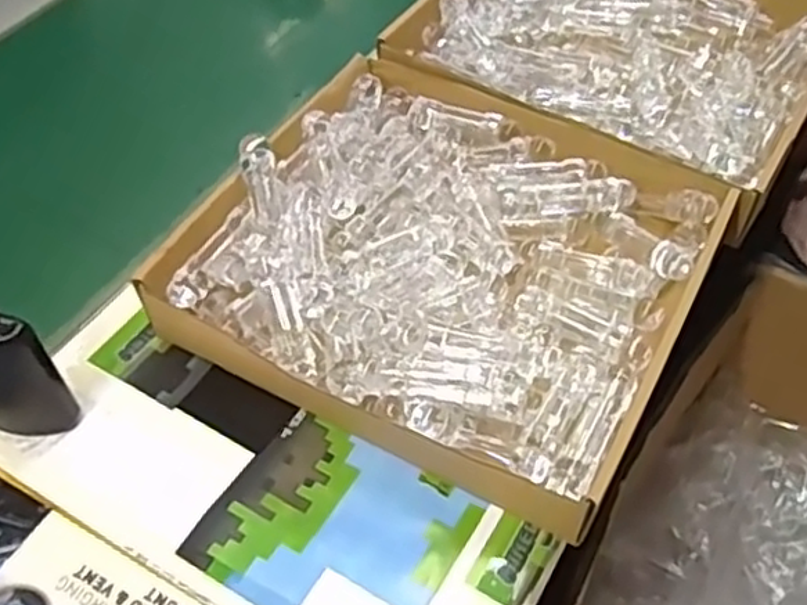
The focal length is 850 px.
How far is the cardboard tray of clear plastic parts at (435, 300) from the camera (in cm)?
56.0
